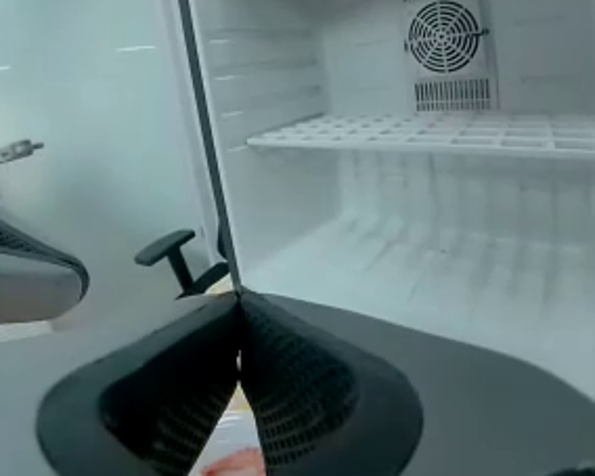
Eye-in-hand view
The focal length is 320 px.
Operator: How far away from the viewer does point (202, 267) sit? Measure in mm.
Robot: approx. 1726 millimetres
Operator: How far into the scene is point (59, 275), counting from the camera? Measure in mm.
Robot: approx. 117 millimetres
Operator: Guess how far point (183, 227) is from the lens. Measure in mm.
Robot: approx. 1615 millimetres
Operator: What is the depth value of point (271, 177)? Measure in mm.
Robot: approx. 382 millimetres
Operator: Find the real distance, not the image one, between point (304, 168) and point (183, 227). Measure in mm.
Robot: approx. 1337 millimetres
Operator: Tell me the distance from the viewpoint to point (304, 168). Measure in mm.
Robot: approx. 424 millimetres
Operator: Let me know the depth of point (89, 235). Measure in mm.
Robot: approx. 1246 millimetres
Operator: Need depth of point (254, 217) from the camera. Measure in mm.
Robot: approx. 380 millimetres
